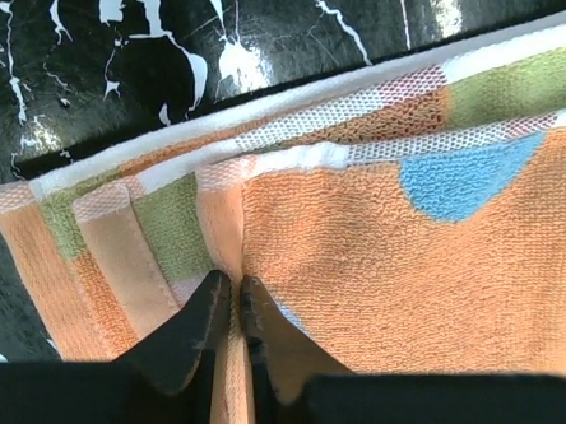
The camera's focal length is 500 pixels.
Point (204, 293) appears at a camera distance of 12.4 centimetres.
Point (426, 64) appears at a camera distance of 14.2 centimetres.
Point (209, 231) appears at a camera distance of 13.8 centimetres.
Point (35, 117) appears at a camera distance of 13.0 centimetres.
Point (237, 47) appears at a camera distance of 13.5 centimetres.
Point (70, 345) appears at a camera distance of 14.9 centimetres.
